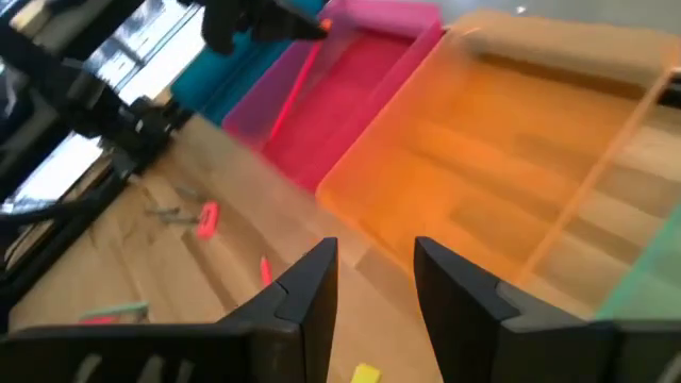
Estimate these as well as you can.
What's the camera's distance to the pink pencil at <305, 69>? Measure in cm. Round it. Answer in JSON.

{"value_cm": 51}

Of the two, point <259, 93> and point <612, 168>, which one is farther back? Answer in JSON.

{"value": "point <259, 93>"}

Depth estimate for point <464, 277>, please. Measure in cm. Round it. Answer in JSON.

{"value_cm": 8}

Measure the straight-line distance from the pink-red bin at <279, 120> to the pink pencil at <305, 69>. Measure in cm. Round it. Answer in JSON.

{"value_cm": 9}

